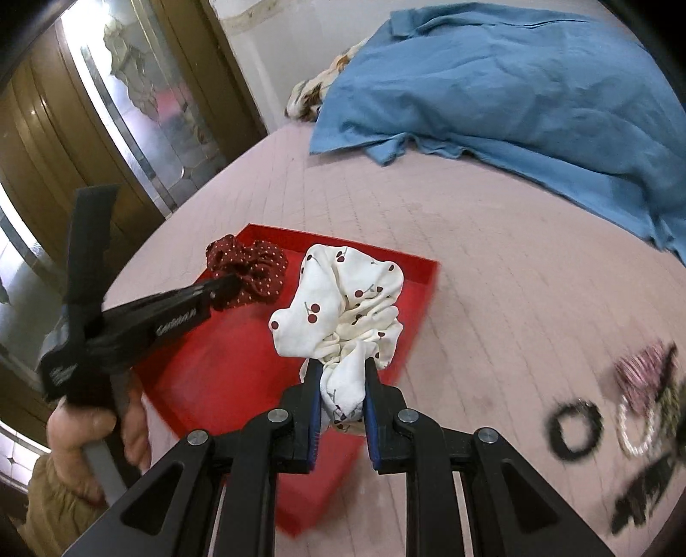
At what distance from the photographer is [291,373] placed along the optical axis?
0.712 feet

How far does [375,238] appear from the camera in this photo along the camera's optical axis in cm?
30.0

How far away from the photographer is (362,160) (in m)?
0.43

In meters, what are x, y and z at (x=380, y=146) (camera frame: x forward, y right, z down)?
(0.411, 0.075, -0.265)

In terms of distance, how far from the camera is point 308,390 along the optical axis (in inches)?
3.61

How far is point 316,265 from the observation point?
12.7 centimetres

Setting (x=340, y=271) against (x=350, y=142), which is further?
(x=350, y=142)

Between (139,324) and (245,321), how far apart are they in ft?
0.52

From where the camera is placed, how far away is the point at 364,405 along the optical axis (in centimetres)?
9.2

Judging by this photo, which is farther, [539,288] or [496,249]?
[496,249]

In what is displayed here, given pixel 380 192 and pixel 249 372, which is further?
pixel 380 192

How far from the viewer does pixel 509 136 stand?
0.31 m

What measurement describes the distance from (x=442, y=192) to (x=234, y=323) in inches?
12.49

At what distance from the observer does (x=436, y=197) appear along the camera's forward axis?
1.065 ft

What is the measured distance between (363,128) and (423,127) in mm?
123

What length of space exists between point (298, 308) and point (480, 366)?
15.7cm

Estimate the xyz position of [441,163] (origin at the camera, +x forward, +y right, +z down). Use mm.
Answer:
(380, 173, -222)

